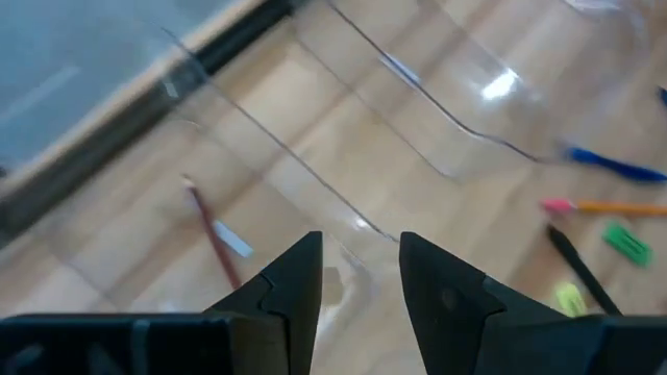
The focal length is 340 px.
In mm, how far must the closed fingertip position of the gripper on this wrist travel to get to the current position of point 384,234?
196

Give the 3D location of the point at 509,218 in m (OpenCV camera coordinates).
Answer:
(0.168, 0.027, 0.327)

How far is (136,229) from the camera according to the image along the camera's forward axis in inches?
10.54

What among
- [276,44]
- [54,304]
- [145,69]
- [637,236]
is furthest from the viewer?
[637,236]

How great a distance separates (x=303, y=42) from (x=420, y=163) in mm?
163

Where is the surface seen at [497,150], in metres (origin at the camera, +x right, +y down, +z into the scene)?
(0.164, -0.041, 0.340)

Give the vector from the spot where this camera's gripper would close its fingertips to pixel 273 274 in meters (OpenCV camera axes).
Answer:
(-0.024, -0.001, -0.035)

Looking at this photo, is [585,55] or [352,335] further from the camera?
[585,55]

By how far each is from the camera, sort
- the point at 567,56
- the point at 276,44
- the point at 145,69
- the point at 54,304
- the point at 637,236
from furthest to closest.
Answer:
the point at 567,56 → the point at 637,236 → the point at 276,44 → the point at 145,69 → the point at 54,304

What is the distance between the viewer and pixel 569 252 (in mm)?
326

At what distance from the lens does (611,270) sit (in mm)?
334

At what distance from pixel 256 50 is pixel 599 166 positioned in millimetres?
375

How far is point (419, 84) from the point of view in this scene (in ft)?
1.116

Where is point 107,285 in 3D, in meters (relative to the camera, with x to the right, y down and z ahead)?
(-0.175, 0.073, 0.256)

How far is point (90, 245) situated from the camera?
0.260m

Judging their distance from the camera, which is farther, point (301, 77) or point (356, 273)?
point (301, 77)

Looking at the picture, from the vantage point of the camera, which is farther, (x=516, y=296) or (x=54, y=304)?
(x=54, y=304)

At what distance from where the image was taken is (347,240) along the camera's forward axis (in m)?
0.296

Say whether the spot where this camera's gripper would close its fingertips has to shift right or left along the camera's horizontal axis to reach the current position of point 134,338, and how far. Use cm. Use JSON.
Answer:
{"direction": "left", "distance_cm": 3.1}

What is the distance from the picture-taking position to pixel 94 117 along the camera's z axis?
0.271m

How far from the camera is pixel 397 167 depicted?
12.51 inches

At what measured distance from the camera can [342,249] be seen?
29.3cm

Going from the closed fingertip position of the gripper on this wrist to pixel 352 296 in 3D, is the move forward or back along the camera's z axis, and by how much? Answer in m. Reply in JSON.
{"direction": "forward", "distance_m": 0.177}

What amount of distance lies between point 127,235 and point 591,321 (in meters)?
0.300

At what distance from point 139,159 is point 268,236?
0.409 ft

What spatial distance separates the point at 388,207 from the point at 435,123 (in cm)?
10.0

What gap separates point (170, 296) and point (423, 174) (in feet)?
0.792
